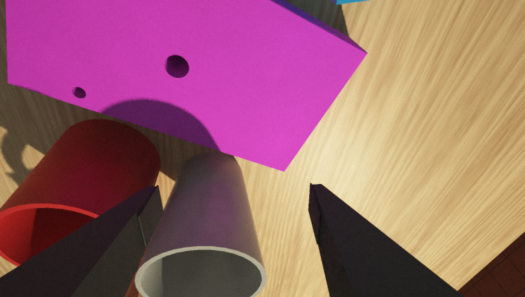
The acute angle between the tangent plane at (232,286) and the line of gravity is 7 degrees.
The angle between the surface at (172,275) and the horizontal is 82 degrees.
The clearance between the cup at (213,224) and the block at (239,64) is 2.0 centimeters.
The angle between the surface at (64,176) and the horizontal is 90 degrees.
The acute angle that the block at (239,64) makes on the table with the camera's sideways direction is 27 degrees.
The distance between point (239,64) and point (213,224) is 8.8 centimeters.
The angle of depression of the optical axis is 52 degrees.
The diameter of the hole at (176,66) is 1.2 centimeters.
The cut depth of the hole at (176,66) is 2.1 centimeters.
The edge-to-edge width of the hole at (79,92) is 0.7 centimeters.
